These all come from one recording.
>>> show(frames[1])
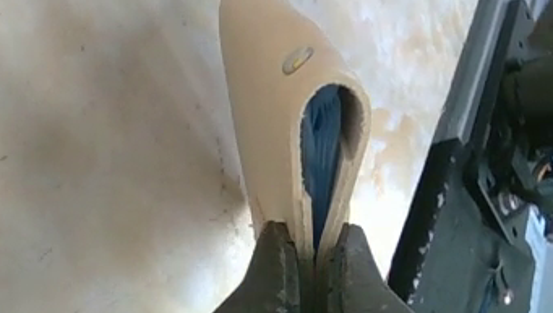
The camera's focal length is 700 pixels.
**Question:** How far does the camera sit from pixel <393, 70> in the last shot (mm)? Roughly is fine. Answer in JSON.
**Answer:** {"estimate_mm": 341}

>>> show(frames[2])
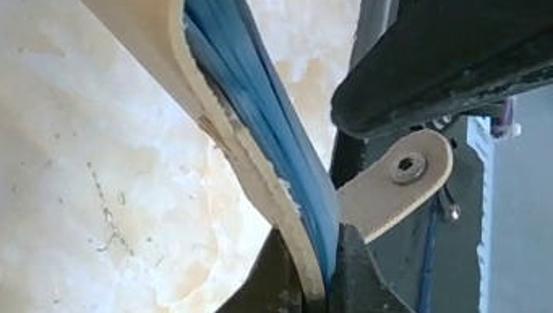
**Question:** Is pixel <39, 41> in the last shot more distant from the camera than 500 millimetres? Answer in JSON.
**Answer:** {"estimate": false}

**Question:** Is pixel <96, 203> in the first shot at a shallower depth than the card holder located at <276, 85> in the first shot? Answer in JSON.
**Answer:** {"estimate": false}

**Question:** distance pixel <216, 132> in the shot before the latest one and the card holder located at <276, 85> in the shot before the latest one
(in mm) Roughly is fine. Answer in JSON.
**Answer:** {"estimate_mm": 102}

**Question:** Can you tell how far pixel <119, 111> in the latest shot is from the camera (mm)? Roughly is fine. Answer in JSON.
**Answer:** {"estimate_mm": 234}

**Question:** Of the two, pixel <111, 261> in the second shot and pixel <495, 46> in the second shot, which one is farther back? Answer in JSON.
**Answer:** {"estimate": "pixel <111, 261> in the second shot"}

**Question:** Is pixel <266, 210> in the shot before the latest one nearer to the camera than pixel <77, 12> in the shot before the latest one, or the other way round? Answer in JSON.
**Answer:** {"estimate": "pixel <266, 210> in the shot before the latest one"}

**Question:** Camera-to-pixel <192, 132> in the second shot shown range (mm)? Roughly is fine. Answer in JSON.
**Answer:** {"estimate_mm": 257}

